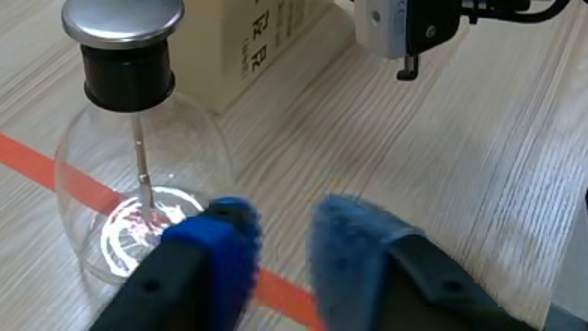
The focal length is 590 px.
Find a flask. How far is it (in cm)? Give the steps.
Pixel: (140, 155)
Endpoints: (57, 147), (197, 105)
Size in pixels = sqrt((197 - 57)^2 + (147 - 105)^2) = 146 px
Real size ≈ 7.2 cm
Distance = focal length * real size / size in pixels = 590 * 7.2 / 146 = 29.1 cm
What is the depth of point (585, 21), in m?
0.486
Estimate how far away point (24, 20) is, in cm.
49.3
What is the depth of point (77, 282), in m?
0.334
